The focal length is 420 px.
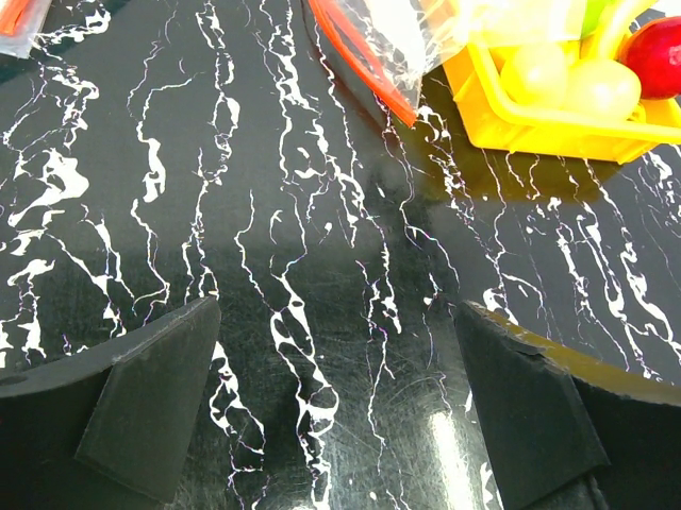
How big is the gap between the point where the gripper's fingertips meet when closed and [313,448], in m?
0.125

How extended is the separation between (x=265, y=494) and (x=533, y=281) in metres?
0.260

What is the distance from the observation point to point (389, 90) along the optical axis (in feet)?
1.136

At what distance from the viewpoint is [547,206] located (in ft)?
1.284

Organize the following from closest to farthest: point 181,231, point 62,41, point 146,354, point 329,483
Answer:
1. point 146,354
2. point 329,483
3. point 181,231
4. point 62,41

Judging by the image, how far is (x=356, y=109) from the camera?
1.209 ft

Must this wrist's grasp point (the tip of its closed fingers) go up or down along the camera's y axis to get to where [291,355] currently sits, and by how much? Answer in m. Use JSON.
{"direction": "down", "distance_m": 0.040}

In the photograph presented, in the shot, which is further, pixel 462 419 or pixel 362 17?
pixel 362 17

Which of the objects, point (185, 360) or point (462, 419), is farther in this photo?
point (462, 419)

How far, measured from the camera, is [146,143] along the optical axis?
0.288m

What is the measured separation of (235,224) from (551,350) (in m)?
0.224

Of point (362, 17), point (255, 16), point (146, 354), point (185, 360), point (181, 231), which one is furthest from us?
point (255, 16)

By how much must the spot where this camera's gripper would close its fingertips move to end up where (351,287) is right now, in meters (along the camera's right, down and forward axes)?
(0.009, 0.000, 0.140)

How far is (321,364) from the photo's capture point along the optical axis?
0.258 meters

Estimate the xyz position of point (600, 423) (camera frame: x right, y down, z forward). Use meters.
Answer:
(0.043, 0.027, 0.068)

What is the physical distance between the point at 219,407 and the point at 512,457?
0.174 meters

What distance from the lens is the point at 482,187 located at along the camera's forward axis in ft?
1.231

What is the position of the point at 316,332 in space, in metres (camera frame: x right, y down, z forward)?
(-0.016, 0.047, 0.267)

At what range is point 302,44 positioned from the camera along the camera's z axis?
38.4 cm

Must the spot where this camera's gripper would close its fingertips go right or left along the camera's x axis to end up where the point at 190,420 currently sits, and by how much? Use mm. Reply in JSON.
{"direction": "left", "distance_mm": 44}

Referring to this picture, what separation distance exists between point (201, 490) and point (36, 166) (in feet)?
0.715

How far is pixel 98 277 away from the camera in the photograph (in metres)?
0.239

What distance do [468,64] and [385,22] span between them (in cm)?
8.8

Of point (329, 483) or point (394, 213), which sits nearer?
point (329, 483)

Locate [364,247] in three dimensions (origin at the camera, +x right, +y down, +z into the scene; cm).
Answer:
(1.6, -0.9, 30.7)

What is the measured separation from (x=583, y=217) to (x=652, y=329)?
0.118 meters

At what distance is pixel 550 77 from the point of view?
33.3cm
